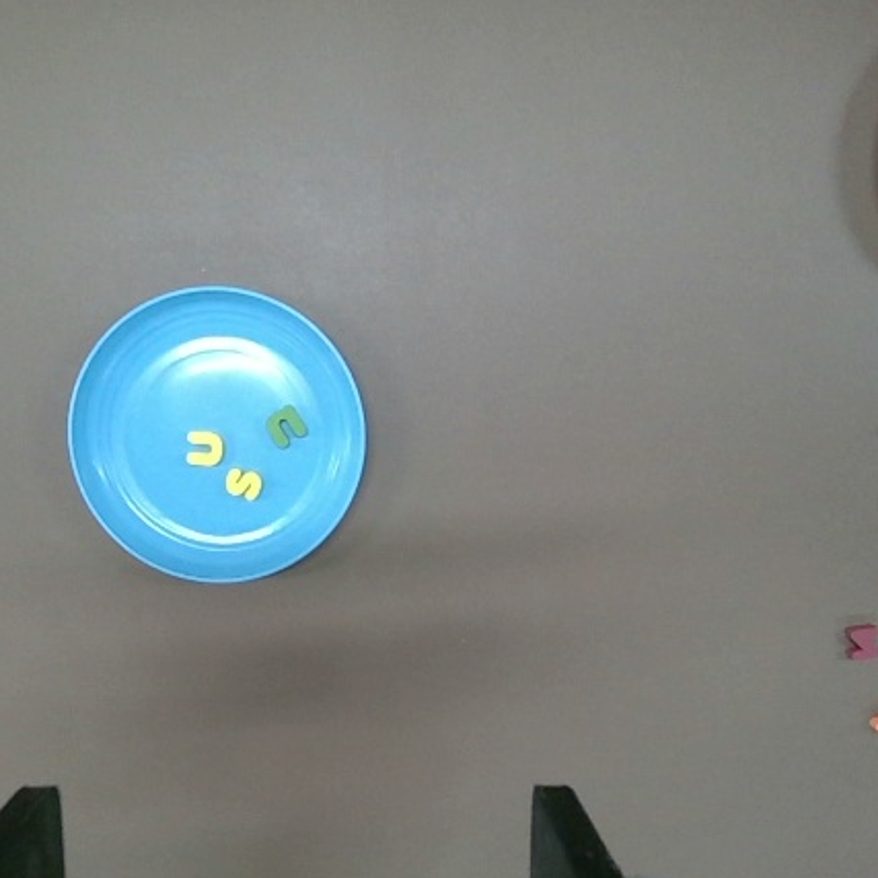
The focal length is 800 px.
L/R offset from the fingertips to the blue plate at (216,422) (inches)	3.2 to the left
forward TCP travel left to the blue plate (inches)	15.4
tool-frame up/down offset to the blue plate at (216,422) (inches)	3.3 up
